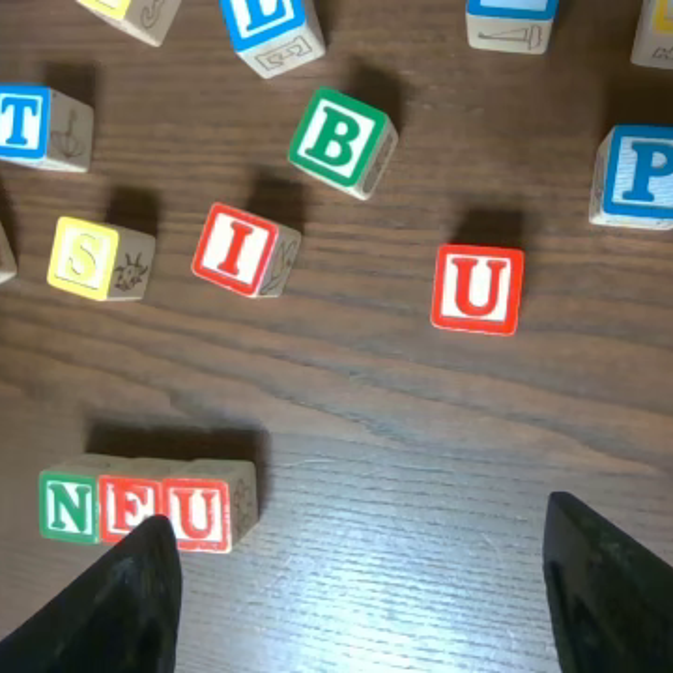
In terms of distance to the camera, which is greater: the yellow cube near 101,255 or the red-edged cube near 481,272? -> the yellow cube
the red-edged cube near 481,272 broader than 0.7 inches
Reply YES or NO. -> YES
